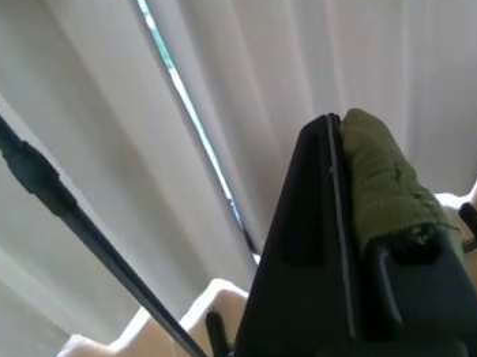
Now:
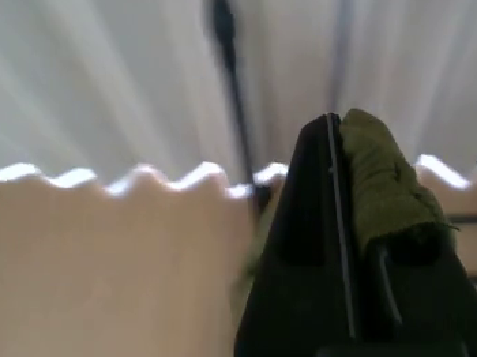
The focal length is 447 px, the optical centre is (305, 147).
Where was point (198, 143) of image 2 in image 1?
[122, 292]
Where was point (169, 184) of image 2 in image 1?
[108, 347]
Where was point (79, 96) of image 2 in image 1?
out of view
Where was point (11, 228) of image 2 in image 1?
out of view
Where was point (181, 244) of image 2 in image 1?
out of view
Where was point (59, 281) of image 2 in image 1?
out of view
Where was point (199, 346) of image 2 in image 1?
out of view
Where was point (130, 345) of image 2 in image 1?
out of view
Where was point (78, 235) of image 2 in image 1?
out of view
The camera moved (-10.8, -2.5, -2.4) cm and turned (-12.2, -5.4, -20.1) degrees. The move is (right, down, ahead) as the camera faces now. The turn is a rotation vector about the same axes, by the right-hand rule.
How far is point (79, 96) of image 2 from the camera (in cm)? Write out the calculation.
Match in image 1: out of view, so can't triangulate
Estimated depth ≈ 95.1 cm
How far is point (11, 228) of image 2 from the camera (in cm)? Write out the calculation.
Match in image 1: out of view, so can't triangulate
Estimated depth ≈ 119.8 cm
